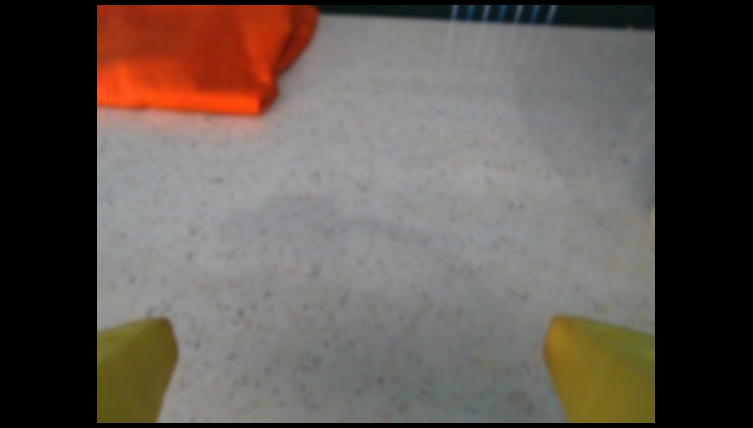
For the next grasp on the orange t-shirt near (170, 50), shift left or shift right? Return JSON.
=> {"estimate": "left"}
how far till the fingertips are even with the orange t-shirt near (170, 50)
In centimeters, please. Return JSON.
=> {"estimate_cm": 27.1}
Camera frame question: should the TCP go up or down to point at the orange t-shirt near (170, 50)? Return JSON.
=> {"estimate": "up"}
